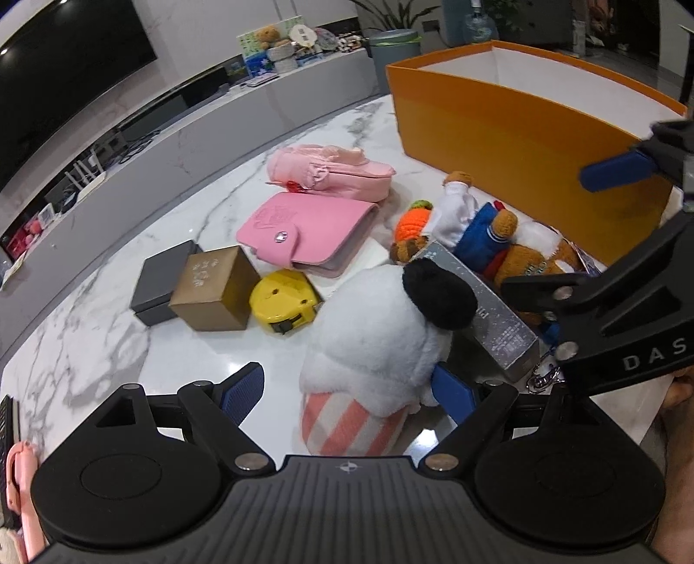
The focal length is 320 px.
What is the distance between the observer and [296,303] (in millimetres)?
231

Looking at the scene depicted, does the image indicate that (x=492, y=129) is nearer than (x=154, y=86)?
Yes

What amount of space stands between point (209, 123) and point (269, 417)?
149.0 cm

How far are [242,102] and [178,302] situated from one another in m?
1.429

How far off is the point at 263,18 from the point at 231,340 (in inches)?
70.41

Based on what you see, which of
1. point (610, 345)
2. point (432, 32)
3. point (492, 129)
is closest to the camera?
point (610, 345)

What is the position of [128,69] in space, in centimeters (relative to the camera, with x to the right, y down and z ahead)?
(-102.3, -103.2, 96.9)

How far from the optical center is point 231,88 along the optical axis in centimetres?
137.1

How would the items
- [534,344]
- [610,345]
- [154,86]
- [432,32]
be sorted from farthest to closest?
[432,32], [154,86], [534,344], [610,345]

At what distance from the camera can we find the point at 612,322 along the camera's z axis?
0.067 meters

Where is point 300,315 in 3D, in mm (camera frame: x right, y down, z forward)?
(-34, 17, 232)

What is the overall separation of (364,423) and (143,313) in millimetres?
247

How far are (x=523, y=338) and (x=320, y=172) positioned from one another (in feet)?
0.678

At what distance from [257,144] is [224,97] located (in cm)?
31.7

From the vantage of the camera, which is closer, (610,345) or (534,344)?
(610,345)

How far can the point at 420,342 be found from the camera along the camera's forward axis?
129mm

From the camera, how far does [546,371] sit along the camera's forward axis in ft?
0.557

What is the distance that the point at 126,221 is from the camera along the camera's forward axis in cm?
129.9

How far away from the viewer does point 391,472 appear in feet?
0.175

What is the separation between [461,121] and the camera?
0.245m

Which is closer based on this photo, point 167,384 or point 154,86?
point 167,384

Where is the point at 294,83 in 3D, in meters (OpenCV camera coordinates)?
(-0.266, -1.022, 1.345)

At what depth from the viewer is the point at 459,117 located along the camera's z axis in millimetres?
245
